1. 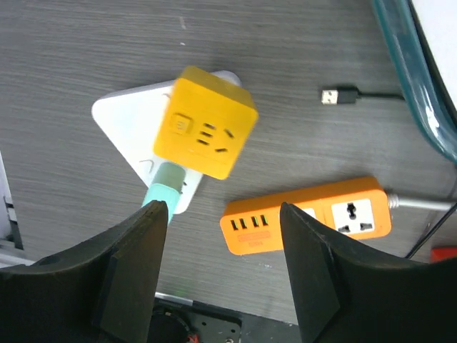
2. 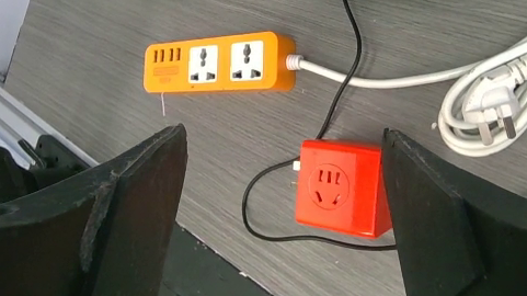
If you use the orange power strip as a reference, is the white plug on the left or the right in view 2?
right
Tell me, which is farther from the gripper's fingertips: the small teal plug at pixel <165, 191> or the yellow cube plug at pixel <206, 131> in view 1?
the small teal plug
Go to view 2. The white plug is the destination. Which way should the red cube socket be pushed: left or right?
right
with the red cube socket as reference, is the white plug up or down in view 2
up
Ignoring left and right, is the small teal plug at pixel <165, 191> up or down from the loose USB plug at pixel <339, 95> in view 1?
down
